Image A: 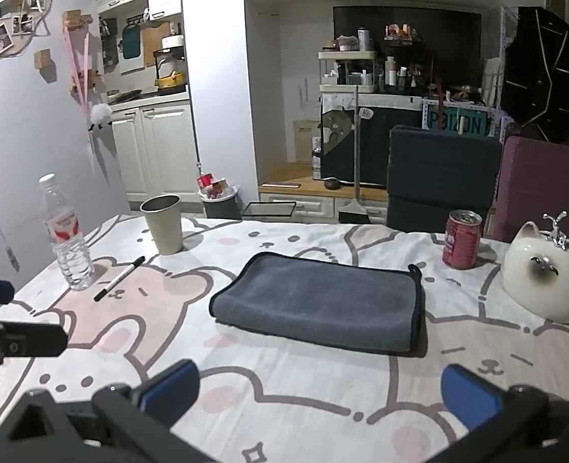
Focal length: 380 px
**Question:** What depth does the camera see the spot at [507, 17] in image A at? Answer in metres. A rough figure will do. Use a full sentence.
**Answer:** The camera sees the spot at [507, 17] in image A at a depth of 1.5 m.

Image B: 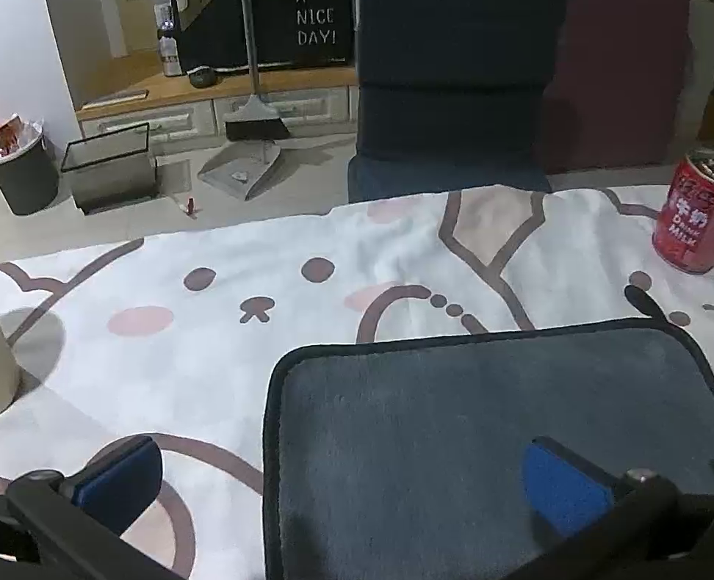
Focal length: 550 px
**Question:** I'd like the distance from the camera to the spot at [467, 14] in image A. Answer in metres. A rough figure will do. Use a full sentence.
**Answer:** The spot at [467, 14] in image A has a depth from the camera of 1.9 m.

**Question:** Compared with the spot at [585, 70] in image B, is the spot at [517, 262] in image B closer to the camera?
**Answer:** yes

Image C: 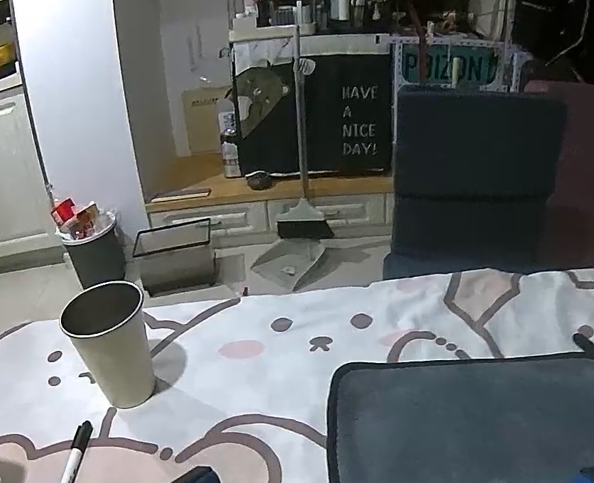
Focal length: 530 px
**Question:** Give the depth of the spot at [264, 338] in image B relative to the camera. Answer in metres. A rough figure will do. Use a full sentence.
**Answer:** From the lens, the spot at [264, 338] in image B is about 0.4 m away.

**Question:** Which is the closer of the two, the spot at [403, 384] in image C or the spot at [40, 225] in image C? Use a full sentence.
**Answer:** In the comparison between the spot at [403, 384] in image C and the spot at [40, 225] in image C, the closer to the camera is the spot at [403, 384] in image C.

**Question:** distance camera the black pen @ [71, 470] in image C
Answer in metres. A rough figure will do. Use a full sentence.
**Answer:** From where the picture was taken, the black pen @ [71, 470] in image C is about 0.4 m away.

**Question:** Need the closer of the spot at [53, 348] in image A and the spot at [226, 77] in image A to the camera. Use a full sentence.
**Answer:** In the depth comparison of the spot at [53, 348] in image A and the spot at [226, 77] in image A, the closer one is the spot at [53, 348] in image A.

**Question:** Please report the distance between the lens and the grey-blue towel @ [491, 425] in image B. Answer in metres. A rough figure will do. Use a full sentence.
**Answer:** The z-distance from the camera to the grey-blue towel @ [491, 425] in image B is 0.3 m.

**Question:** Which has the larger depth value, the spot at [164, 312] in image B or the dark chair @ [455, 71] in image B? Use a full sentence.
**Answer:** When the spot at [164, 312] in image B and the dark chair @ [455, 71] in image B are compared by camera distance, the farther is the dark chair @ [455, 71] in image B.

